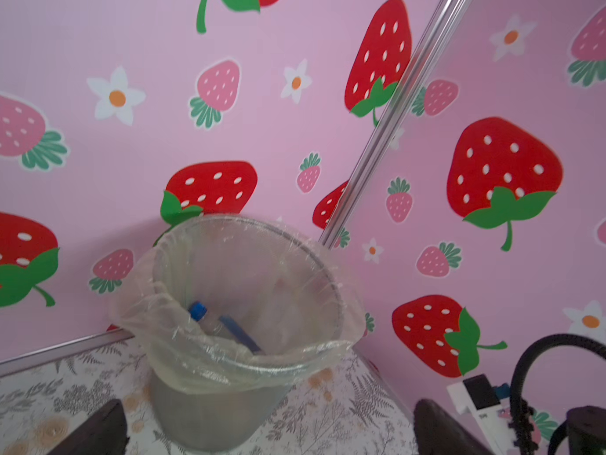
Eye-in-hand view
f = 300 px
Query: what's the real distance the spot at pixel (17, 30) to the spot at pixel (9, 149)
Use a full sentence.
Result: The spot at pixel (9, 149) lies at a distance from the spot at pixel (17, 30) of about 11.8 centimeters.
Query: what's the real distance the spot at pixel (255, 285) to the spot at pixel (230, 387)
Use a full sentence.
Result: The spot at pixel (230, 387) lies at a distance from the spot at pixel (255, 285) of about 24.6 centimeters.
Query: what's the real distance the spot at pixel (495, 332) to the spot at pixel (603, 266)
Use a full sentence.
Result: The spot at pixel (603, 266) lies at a distance from the spot at pixel (495, 332) of about 18.9 centimeters.
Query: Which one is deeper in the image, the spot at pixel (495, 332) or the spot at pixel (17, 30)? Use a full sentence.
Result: Between the spot at pixel (17, 30) and the spot at pixel (495, 332), the object deeper in the scene is the spot at pixel (495, 332).
